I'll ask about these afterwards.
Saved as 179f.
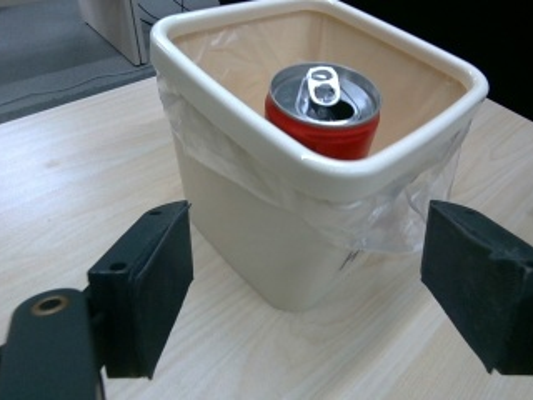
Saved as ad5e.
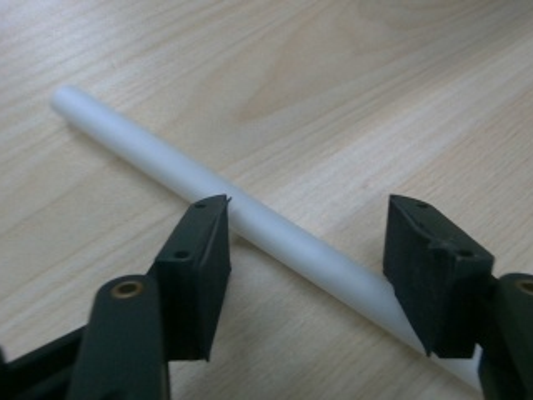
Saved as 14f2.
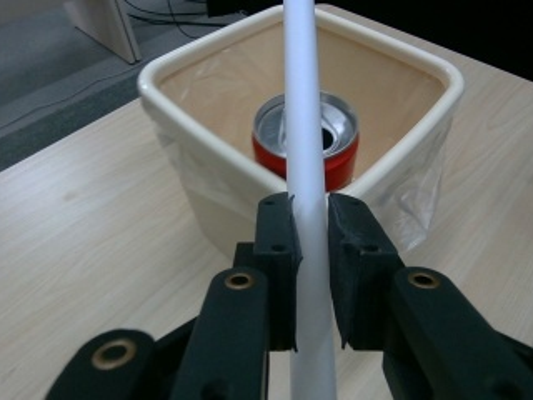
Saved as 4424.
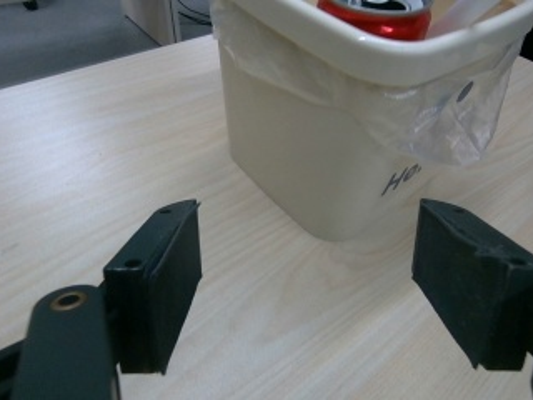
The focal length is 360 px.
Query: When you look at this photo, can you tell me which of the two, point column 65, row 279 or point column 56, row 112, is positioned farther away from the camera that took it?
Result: point column 56, row 112
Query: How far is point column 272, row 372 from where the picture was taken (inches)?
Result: 7.9 inches
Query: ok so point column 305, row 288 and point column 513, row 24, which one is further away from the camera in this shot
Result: point column 305, row 288
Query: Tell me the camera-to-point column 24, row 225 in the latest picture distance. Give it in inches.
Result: 10.2 inches
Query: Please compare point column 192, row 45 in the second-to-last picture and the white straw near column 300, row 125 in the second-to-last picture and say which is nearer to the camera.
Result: the white straw near column 300, row 125 in the second-to-last picture
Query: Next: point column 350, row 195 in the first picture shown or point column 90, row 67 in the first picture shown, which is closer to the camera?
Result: point column 350, row 195 in the first picture shown
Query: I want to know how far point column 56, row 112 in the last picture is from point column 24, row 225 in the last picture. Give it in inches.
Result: 5.3 inches
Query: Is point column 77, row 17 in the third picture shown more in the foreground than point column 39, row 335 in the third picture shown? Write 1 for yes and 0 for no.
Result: 0
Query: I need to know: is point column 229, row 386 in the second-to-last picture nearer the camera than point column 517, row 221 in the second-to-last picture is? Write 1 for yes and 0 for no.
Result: 1
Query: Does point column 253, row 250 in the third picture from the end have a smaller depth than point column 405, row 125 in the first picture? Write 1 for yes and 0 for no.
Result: 1
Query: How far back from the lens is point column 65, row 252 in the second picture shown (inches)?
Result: 4.5 inches
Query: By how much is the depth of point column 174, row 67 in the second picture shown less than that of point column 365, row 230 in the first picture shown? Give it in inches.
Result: 1.4 inches
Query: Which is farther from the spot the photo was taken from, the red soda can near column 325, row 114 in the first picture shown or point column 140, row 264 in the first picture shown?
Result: the red soda can near column 325, row 114 in the first picture shown
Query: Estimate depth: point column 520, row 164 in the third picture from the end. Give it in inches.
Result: 4.9 inches
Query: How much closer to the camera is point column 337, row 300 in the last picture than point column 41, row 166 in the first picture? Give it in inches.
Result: 4.0 inches
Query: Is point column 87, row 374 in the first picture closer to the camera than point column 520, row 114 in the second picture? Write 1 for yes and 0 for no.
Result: 1
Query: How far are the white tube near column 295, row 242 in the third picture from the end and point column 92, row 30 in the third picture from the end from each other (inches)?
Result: 5.0 inches
